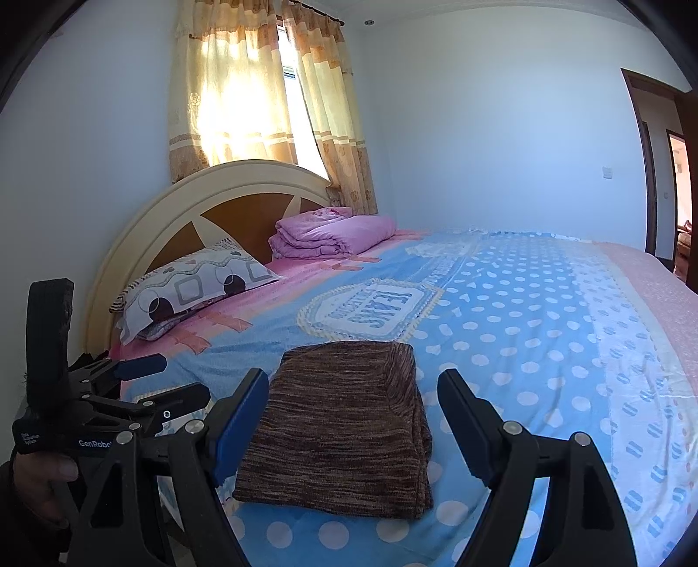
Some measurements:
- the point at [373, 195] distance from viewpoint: 2002 millimeters
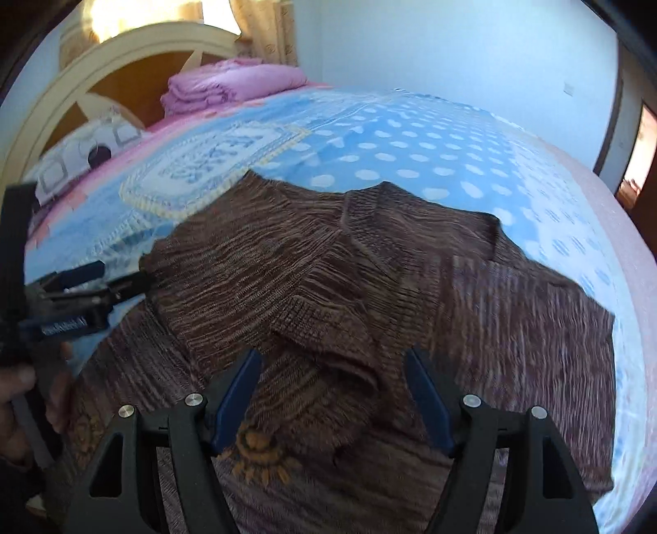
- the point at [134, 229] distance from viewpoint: 233 millimeters
